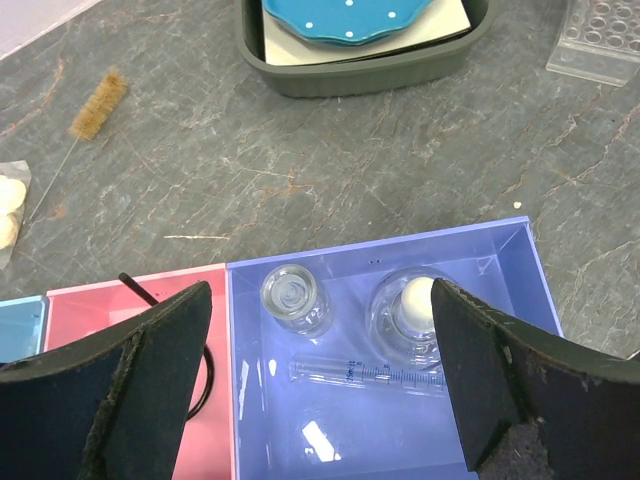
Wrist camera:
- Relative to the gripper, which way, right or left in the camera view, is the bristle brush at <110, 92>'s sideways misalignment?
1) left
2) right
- 1) left
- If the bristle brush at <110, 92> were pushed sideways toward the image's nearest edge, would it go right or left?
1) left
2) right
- 1) left
